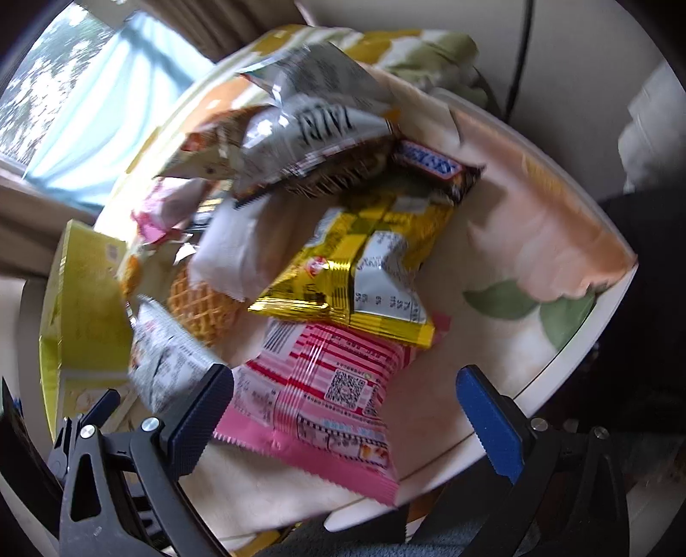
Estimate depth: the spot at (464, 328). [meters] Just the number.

0.141

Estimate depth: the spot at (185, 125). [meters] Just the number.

0.640

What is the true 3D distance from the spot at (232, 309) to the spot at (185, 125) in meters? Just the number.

0.865

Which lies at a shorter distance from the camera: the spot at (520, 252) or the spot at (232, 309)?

spot at (520, 252)

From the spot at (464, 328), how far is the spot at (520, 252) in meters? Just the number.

0.061

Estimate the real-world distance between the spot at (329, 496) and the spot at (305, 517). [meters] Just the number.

0.036

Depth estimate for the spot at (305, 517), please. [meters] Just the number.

0.147

